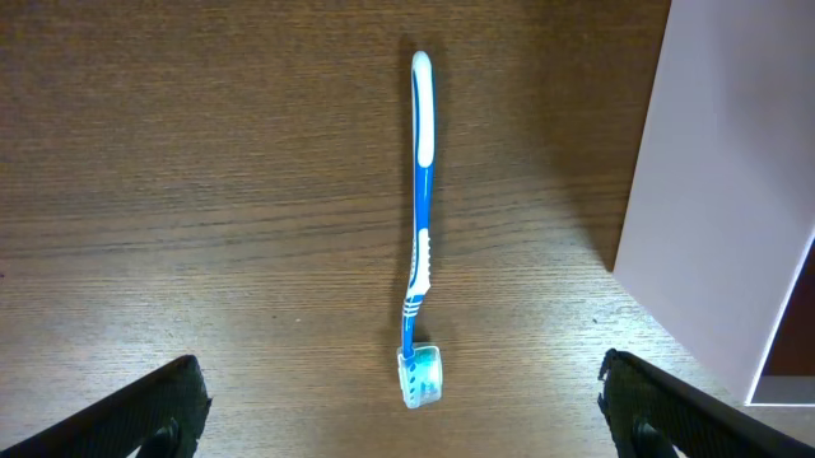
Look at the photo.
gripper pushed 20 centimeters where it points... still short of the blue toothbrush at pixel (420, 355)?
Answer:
no
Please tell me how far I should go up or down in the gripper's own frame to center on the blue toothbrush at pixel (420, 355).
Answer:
9.4 centimeters down
